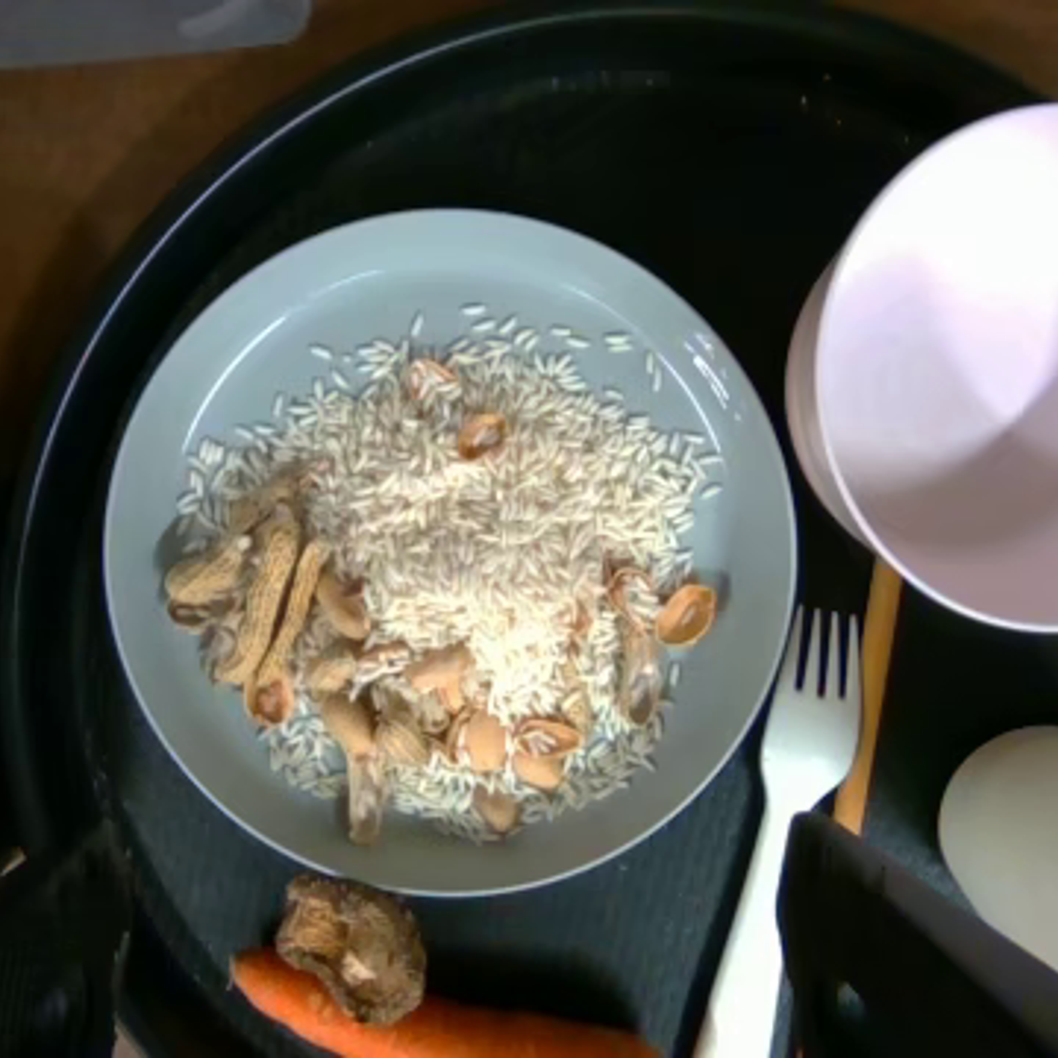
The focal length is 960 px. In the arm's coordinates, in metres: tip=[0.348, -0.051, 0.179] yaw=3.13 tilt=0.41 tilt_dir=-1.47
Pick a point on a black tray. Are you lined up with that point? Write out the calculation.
Black tray: pixel (697, 130)
Where the gripper would land: (485, 625)
Gap right in the picture ≈ 0.057 m
Gap up in the picture ≈ 0.139 m
Picture right, in the arm's axes = (cos(yaw), sin(yaw)) = (cos(3.13), sin(3.13)) = (-1.000, 0.012)
Picture up, in the arm's axes = (-sin(yaw), cos(yaw)) = (-0.012, -1.000)
Move = gap right · picture right + gap up · picture up = 0.057 · (-1.000, 0.012) + 0.139 · (-0.012, -1.000) = (-0.059, -0.138) m
Target = tip + move = (0.348, -0.051) + (-0.059, -0.138) = (0.289, -0.189) m
Distance to move = √((-0.059)² + (-0.138)²) = 0.150 m
Lined up (within 0.02 m)? 0.150 ≥ 0.02, so no
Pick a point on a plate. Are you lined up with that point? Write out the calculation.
Plate: pixel (389, 274)
Where the gripper would land: (485, 625)
Gap right in the picture ≈ -0.028 m
Gap up in the picture ≈ 0.096 m
Picture right, in the arm's axes = (cos(yaw), sin(yaw)) = (cos(3.13), sin(3.13)) = (-1.000, 0.012)
Picture up, in the arm's axes = (-sin(yaw), cos(yaw)) = (-0.012, -1.000)
Move = gap right · picture right + gap up · picture up = -0.028 · (-1.000, 0.012) + 0.096 · (-0.012, -1.000) = (0.027, -0.096) m
Target = tip + move = (0.348, -0.051) + (0.027, -0.096) = (0.375, -0.147) m
Distance to move = √(0.027² + (-0.096)²) = 0.100 m
Lined up (within 0.02 m)? 0.100 ≥ 0.02, so no
